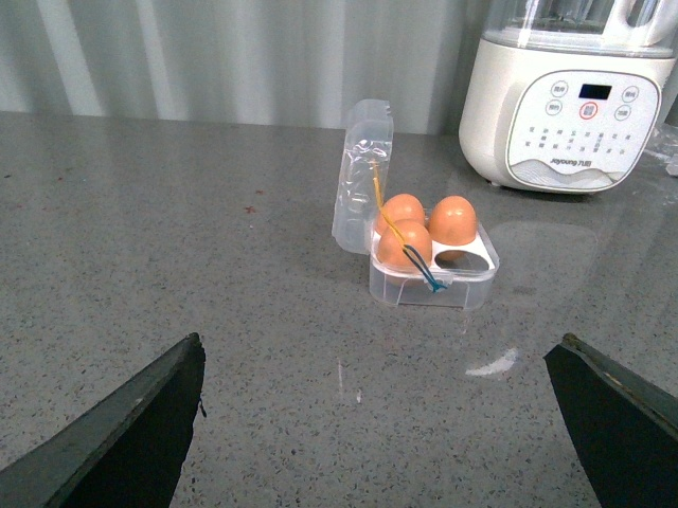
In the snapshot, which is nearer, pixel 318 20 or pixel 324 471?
pixel 324 471

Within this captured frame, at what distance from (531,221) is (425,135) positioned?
1.088 feet

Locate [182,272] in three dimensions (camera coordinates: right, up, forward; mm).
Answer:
(-132, -10, 357)

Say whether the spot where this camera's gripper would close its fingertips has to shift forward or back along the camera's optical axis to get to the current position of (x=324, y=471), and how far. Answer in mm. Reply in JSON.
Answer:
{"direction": "forward", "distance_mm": 114}

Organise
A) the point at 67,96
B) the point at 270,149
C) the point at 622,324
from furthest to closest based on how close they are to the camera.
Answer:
the point at 67,96, the point at 270,149, the point at 622,324

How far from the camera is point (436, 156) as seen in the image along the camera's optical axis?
652 mm

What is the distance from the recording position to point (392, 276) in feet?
1.03

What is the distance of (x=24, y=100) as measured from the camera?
736mm

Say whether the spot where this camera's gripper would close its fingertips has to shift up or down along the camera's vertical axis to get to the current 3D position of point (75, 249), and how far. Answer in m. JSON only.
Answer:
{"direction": "up", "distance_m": 0.032}

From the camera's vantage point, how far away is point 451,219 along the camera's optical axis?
1.133ft

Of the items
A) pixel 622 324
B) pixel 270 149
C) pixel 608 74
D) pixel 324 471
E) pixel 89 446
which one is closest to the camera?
pixel 89 446

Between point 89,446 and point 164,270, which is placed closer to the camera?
point 89,446

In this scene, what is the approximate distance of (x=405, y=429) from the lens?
239 millimetres

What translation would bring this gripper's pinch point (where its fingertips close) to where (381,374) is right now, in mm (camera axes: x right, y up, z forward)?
(19, -52, 171)

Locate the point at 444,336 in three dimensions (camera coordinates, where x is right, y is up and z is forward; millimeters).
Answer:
(77, -55, 306)

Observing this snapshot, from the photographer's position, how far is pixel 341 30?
672 millimetres

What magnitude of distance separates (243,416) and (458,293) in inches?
7.03

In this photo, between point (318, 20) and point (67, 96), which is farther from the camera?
point (67, 96)

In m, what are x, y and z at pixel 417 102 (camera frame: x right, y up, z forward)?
(0.137, 0.273, 0.726)

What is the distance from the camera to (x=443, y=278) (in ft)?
1.02

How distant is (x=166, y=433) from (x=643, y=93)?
0.55 m

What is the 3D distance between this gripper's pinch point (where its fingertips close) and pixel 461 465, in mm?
159

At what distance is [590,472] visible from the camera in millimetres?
88

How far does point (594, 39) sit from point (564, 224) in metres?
0.20

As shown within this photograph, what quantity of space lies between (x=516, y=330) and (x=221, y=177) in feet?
1.28

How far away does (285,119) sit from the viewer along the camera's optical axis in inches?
29.36

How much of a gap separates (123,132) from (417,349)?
24.30 inches
